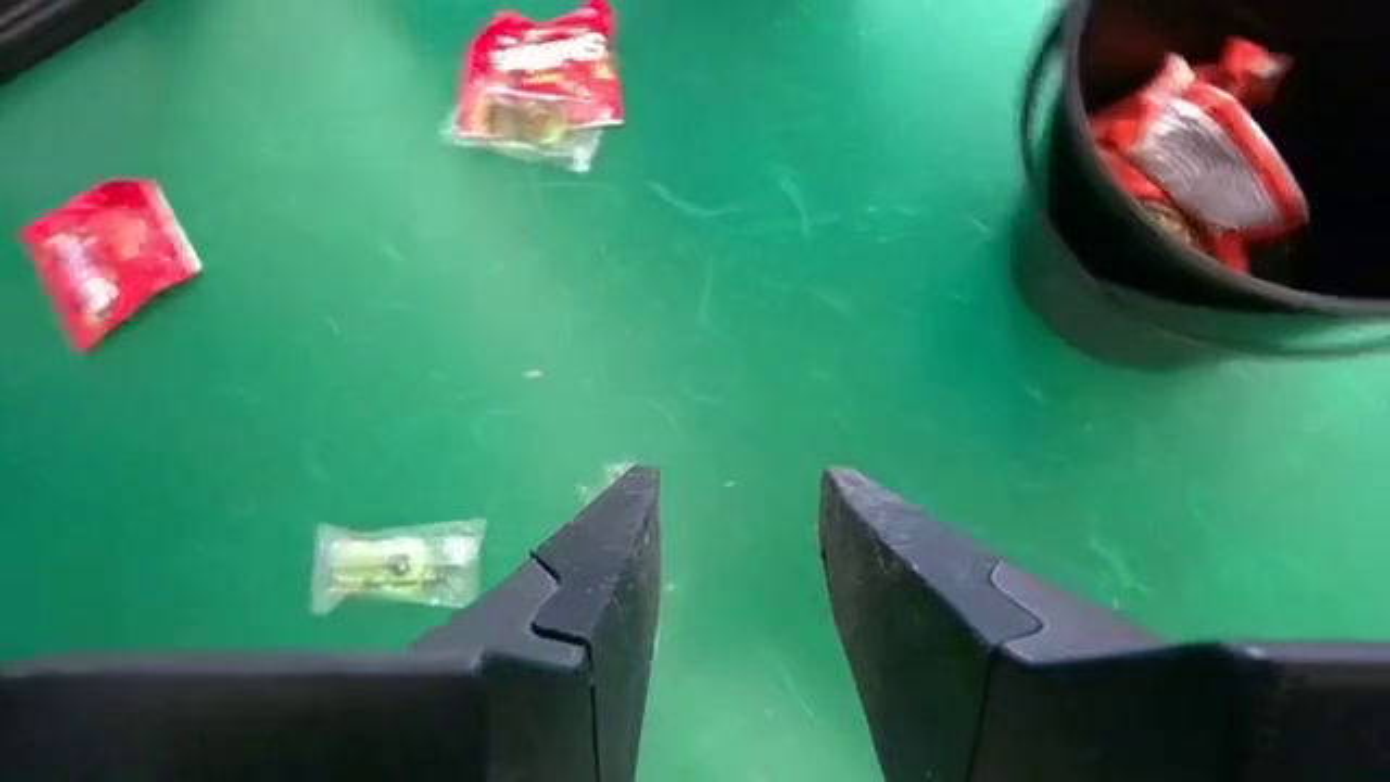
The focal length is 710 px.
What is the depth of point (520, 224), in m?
0.349
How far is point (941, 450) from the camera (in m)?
0.294
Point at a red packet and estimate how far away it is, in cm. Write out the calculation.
Location: (114, 253)
Opposite edges: (51, 290), (174, 222)
Size in the image = sqrt((174 - 51)^2 + (290 - 222)^2) = 141 px
True size ≈ 7.6 cm
Depth = focal length * true size / size in the image = 710 * 7.6 / 141 = 38.3 cm
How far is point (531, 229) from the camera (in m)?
0.347
